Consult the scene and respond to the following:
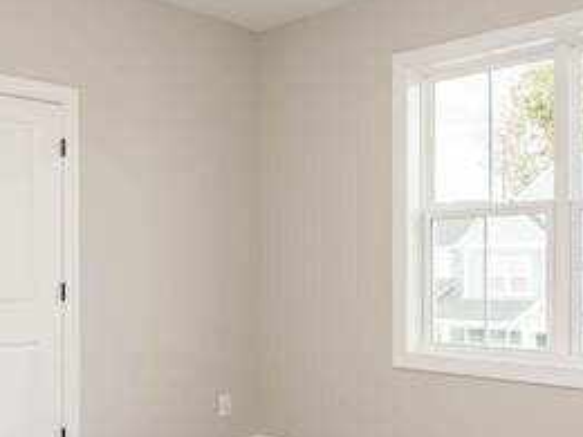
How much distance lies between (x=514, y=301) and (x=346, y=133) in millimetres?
1380

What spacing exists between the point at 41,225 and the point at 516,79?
2529 millimetres

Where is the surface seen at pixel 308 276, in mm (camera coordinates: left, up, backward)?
(-99, -361, -4768)

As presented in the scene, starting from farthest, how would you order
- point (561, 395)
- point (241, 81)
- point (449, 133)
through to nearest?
point (241, 81), point (449, 133), point (561, 395)

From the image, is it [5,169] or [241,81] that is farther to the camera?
[241,81]

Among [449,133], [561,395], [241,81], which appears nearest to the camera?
[561,395]

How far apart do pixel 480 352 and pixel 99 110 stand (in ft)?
7.88

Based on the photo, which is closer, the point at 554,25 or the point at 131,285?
the point at 554,25

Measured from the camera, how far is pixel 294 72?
16.0ft

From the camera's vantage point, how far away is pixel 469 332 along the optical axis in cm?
409

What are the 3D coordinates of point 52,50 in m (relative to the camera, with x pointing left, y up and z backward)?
(1.25, 0.87, -4.00)

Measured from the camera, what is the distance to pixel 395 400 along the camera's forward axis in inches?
168

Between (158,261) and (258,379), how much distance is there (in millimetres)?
1132

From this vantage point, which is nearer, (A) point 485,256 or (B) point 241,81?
(A) point 485,256

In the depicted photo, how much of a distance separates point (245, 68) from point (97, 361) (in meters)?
2.13

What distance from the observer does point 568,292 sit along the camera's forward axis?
3664 millimetres

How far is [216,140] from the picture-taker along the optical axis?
487 cm

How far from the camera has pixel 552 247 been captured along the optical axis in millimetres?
3735

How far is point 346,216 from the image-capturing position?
456 cm

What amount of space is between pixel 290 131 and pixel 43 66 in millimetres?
1601

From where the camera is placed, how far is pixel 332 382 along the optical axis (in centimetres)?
460

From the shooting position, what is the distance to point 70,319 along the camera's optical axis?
4029 mm

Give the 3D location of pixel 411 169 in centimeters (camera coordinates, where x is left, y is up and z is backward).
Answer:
(-66, 27, -429)
